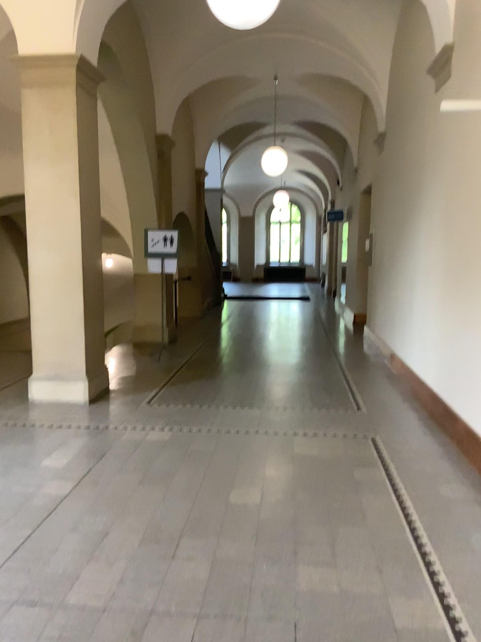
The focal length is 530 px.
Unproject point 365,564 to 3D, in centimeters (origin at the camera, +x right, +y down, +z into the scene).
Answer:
(64, 127, 270)

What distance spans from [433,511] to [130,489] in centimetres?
194

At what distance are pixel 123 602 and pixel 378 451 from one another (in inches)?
99.3

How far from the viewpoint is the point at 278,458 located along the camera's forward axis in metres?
4.12

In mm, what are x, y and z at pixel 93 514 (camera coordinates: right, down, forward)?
(-881, 1200, 3199)

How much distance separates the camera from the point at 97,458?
13.4ft

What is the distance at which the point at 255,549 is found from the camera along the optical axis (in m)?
2.83

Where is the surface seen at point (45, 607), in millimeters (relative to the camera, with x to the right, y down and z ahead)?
(-852, 1283, 2338)

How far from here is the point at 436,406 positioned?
15.2ft

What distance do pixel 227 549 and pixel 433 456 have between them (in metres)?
2.06

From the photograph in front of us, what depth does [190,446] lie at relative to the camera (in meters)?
4.38

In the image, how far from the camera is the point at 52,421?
4906 mm

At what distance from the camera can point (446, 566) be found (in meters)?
2.69

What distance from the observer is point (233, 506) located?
3.32 meters

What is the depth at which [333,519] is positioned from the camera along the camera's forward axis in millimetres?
3180
